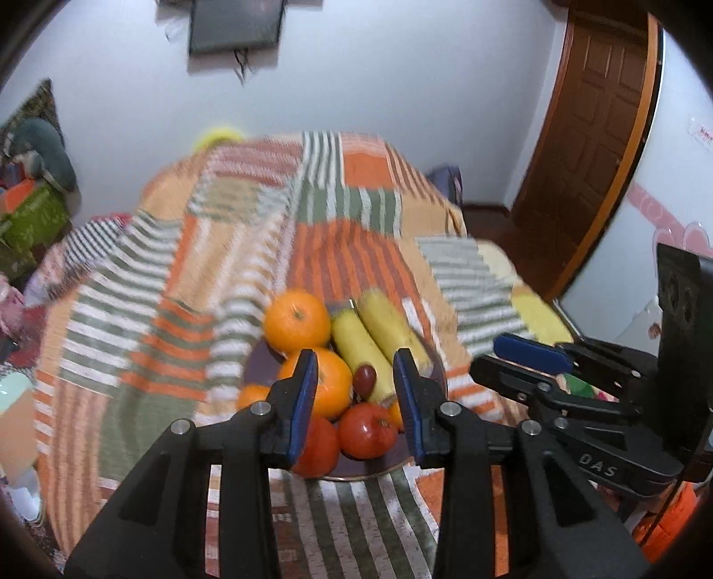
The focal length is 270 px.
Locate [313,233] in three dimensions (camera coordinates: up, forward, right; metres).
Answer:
(0.083, 0.411, -0.068)

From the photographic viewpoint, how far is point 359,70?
102.8cm

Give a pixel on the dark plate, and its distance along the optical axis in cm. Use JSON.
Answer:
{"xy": [379, 471], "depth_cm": 17.7}

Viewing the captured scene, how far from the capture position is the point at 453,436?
6.7 centimetres

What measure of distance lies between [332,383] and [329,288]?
15.6 centimetres

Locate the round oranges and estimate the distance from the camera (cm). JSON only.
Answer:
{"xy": [296, 320], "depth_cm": 24.1}

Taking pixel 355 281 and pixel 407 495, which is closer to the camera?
pixel 407 495

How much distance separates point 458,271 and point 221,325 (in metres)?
0.34

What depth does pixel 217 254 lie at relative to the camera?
351 mm

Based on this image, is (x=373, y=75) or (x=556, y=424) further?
(x=373, y=75)

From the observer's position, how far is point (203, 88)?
83.1 centimetres

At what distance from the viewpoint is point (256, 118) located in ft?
3.43

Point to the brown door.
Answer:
(588, 133)

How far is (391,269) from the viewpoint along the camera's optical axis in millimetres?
381

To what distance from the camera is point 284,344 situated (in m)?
0.24

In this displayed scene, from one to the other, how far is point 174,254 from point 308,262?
0.677 ft

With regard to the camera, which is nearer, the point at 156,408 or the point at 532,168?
the point at 156,408

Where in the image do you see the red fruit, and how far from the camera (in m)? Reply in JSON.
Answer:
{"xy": [367, 430], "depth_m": 0.179}

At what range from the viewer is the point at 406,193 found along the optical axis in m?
0.56

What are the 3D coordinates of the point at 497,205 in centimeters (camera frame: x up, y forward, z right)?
(70.9, 206.1, 119.7)

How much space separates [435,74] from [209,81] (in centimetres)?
115.9
